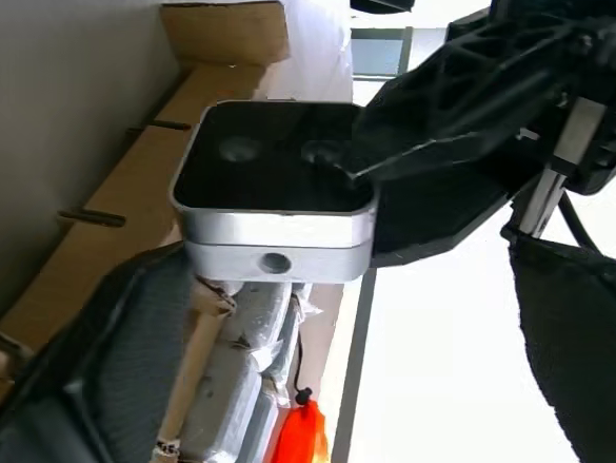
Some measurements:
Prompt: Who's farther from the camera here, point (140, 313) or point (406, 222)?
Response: point (406, 222)

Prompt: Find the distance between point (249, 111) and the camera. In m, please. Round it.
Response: 0.10

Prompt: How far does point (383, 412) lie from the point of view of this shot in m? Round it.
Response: 0.73

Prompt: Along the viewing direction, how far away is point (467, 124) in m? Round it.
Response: 0.08

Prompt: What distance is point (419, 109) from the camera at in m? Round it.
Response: 0.08

